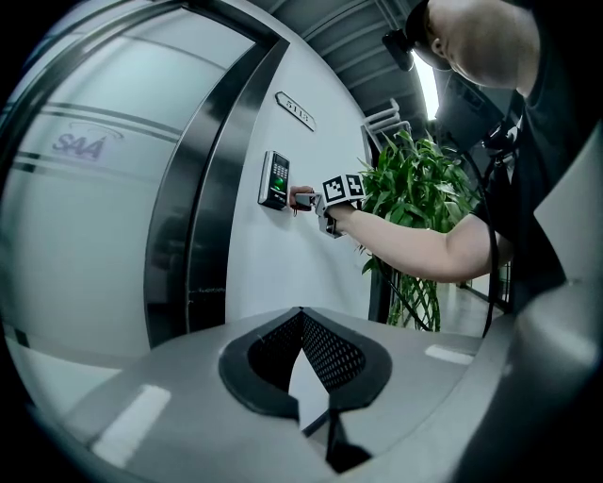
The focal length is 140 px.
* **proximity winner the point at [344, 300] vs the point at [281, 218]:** The point at [281, 218].
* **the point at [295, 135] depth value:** 53.3 centimetres.
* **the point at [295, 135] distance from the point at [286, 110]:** 13.8 centimetres.
